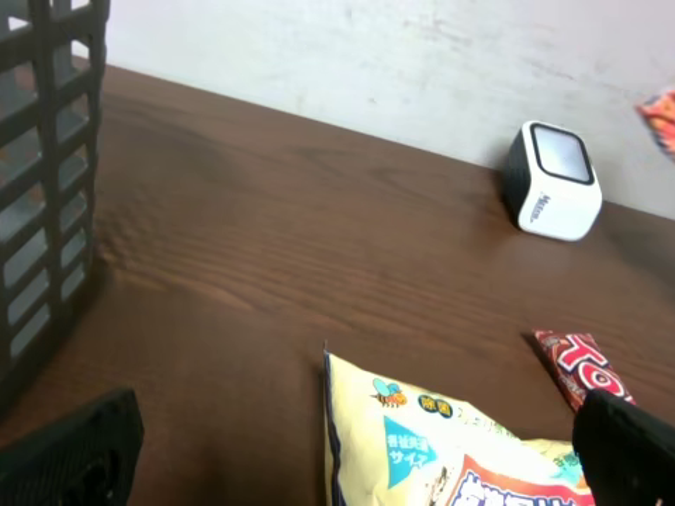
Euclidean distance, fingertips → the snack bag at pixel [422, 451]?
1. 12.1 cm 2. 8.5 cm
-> 1
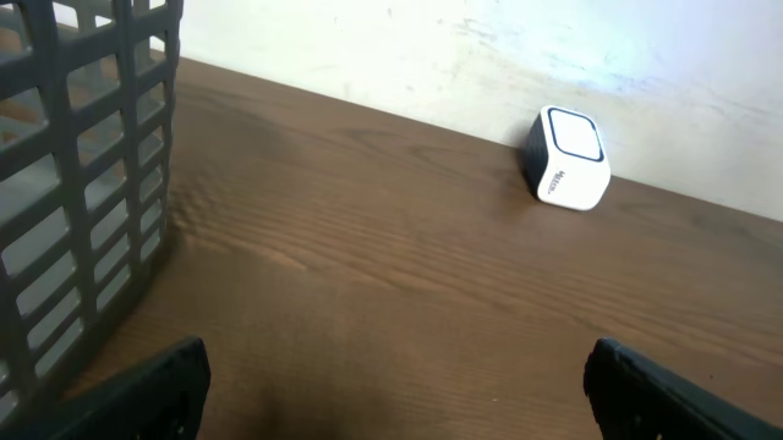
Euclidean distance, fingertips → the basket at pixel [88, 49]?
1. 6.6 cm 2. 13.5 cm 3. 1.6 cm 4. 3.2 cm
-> 2
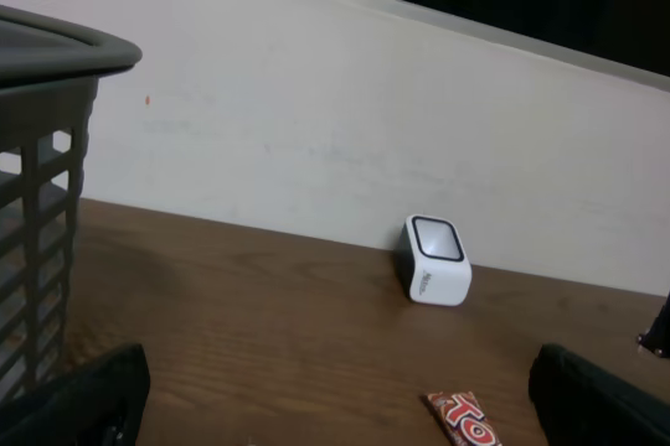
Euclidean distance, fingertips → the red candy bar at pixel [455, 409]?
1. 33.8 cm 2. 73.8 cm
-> 1
